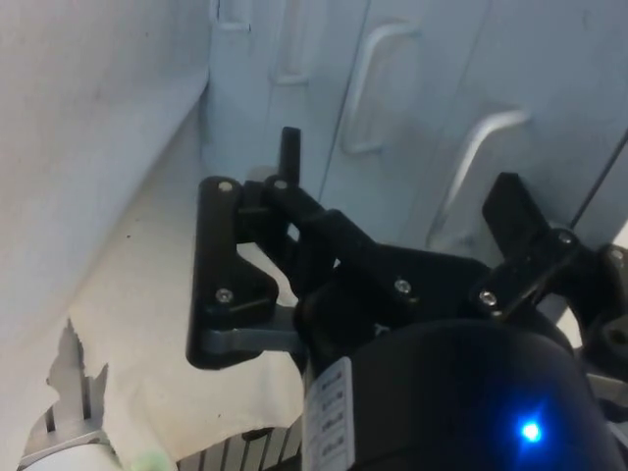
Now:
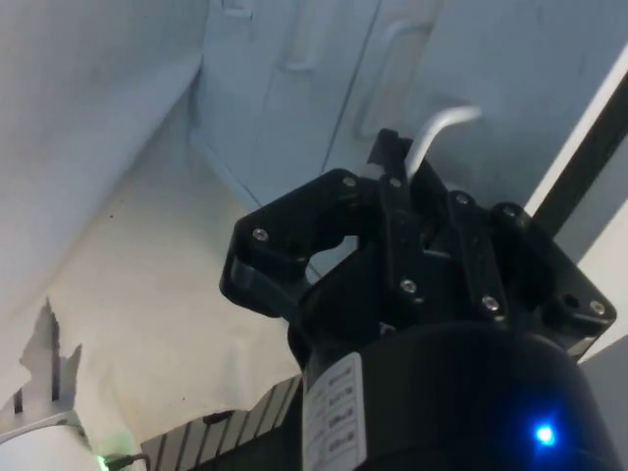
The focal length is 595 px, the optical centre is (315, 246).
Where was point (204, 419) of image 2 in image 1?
[243, 436]
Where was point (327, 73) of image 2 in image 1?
[320, 84]
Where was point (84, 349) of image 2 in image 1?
[111, 369]
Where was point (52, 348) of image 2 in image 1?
[79, 368]
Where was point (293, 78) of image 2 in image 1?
[290, 90]
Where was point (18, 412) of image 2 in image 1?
[50, 431]
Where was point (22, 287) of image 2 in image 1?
[41, 309]
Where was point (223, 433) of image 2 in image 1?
[264, 449]
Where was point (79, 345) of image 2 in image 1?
[106, 365]
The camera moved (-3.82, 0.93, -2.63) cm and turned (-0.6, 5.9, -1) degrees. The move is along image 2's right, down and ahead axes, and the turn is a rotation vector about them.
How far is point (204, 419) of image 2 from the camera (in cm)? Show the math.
Match in image 1: (243, 436)
Lens distortion: small
With the camera's turn undone = (243, 436) rotated by (0.6, -5.9, 1) degrees = (177, 431)
Shift in x = 177 − 204 = -27 px
Pixels from centre = 177 − 315 = -138 px
Depth = (focal length × move right − pixels from centre × move ahead) / shift = (595 × (-3.82) − (-138) × (-2.63)) / (-27) = (-2272.9 − 362.94) / (-27) = -2635.84 / (-27) = 97.6 cm
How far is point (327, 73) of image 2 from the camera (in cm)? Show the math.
Match in image 1: (320, 84)
Lens distortion: small
With the camera's turn undone = (320, 84) rotated by (0.6, -5.9, 1) degrees = (261, 76)
Shift in x = 261 − 327 = -66 px
Pixels from centre = 261 − 315 = -54 px
Depth = (focal length × move right − pixels from centre × move ahead) / shift = (595 × (-3.82) − (-54) × (-2.63)) / (-66) = (-2272.9 − 142.02) / (-66) = -2414.92 / (-66) = 36.6 cm
